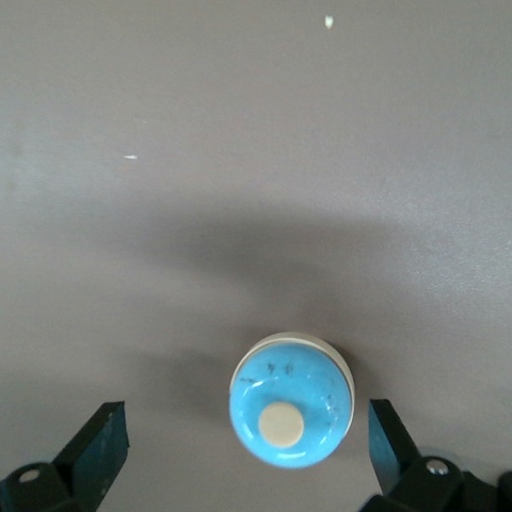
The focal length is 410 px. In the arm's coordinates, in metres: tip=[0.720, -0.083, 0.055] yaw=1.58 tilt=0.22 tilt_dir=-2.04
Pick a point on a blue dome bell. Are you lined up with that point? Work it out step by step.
Blue dome bell: pixel (290, 414)
Spot straight below the gripper: (258, 391)
Error right in the picture ≈ 0.015 m
Error up in the picture ≈ -0.009 m
Picture right, in the arm's axes = (cos(yaw), sin(yaw)) = (cos(1.58), sin(1.58)) = (-0.009, 1.000)
Picture up, in the arm's axes = (-sin(yaw), cos(yaw)) = (-1.000, -0.009)
Move = error right × picture right + error up × picture up = 0.015 × (-0.009, 1.000) + (-0.009) × (-1.000, -0.009) = (0.009, 0.015) m
New position = tip + move = (0.720, -0.083) + (0.009, 0.015) = (0.729, -0.068) m
Length of the move = √(0.009² + 0.015²) = 0.017 m
Lined up (within 0.02 m)? 0.017 < 0.02, so yes
